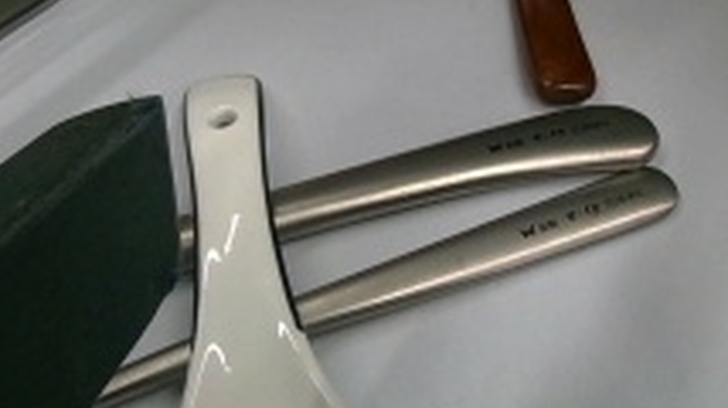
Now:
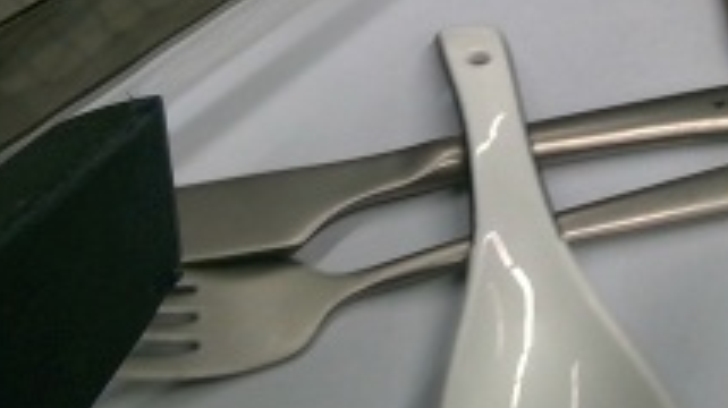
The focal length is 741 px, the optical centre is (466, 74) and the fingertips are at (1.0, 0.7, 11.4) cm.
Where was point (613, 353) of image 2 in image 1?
out of view
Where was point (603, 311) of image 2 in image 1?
out of view
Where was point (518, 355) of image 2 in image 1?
out of view
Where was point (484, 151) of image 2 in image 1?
[214, 234]
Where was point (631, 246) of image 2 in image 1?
[391, 323]
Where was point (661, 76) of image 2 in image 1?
[440, 118]
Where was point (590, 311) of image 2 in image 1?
out of view
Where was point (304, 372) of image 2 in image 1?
out of view
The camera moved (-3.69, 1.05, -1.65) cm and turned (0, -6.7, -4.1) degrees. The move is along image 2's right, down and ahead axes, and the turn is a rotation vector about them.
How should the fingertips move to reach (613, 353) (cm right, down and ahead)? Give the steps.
Same point in image 1: out of view, so can't triangulate
Estimated depth ≈ 13.6 cm
Right of the camera = (x - centre x) × depth / focal length = (613 - 466) × 13.6 / 741 = 2.7 cm
Down from the camera = (y - centre y) × depth / focal length = (353 - 74) × 13.6 / 741 = 5.1 cm
Offset = (right, down, depth) - fingertips = (2.7, 5.1, 13.6) - (1.0, 0.7, 11.4) = (1.7, 4.4, 2.2) cm
Between the fingers? no
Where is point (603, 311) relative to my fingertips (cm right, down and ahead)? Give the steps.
Same point in image 1: out of view, so can't triangulate
Estimated depth ≈ 14.3 cm
Right of the camera = (x - centre x) × depth / focal length = (603 - 466) × 14.3 / 741 = 2.6 cm
Down from the camera = (y - centre y) × depth / focal length = (311 - 74) × 14.3 / 741 = 4.6 cm
Offset = (right, down, depth) - fingertips = (2.6, 4.6, 14.3) - (1.0, 0.7, 11.4) = (1.6, 3.9, 2.9) cm
Between the fingers? no
